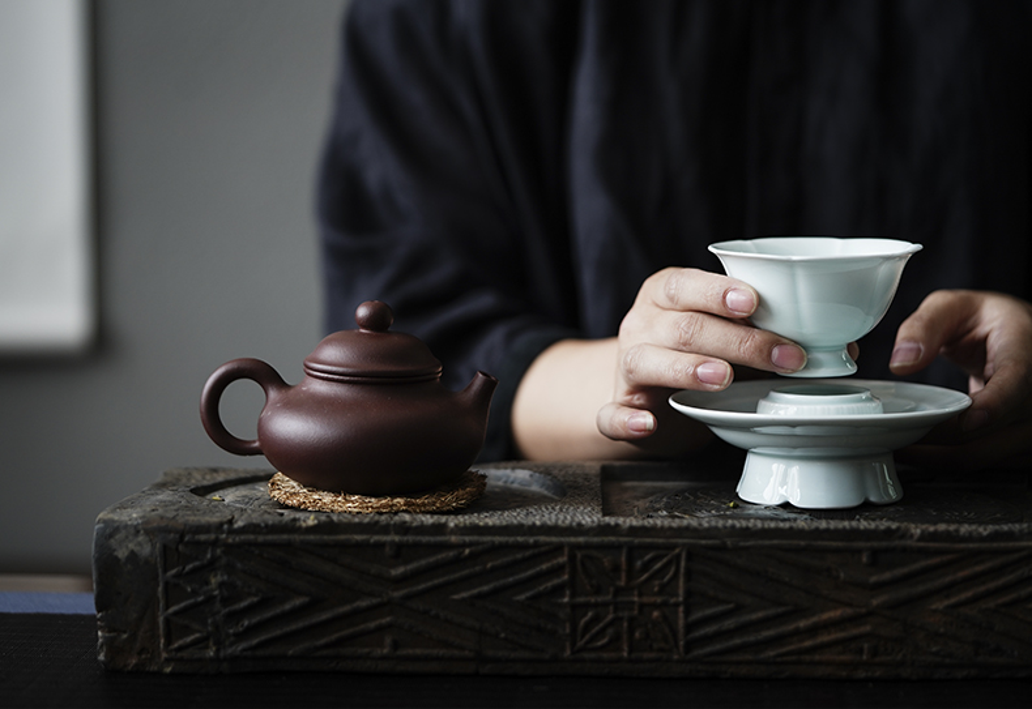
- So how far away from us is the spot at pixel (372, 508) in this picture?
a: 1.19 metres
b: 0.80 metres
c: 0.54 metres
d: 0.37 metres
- c: 0.54 metres
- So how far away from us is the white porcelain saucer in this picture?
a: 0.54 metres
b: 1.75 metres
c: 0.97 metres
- a: 0.54 metres
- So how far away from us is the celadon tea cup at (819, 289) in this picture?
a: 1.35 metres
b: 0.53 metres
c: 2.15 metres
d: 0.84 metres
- b: 0.53 metres
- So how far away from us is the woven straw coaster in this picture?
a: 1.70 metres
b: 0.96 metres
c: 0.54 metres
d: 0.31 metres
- c: 0.54 metres
